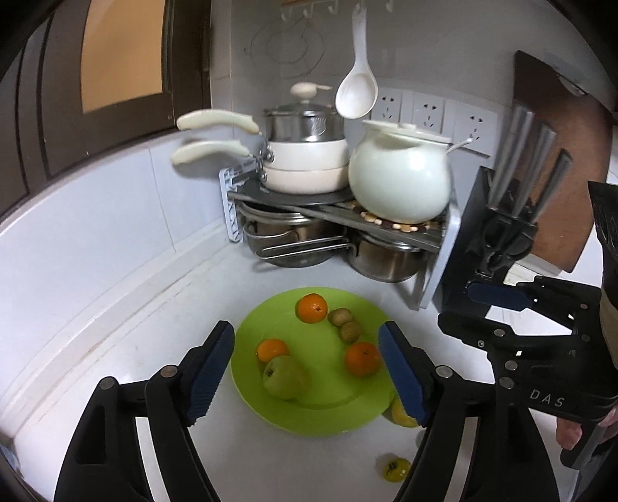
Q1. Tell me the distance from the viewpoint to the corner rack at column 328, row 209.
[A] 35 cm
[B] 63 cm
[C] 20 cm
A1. A

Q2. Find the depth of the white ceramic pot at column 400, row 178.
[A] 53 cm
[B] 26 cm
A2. B

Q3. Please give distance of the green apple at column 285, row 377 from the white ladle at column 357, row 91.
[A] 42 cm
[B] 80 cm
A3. A

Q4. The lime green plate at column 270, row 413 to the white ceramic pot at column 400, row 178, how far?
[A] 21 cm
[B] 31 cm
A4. B

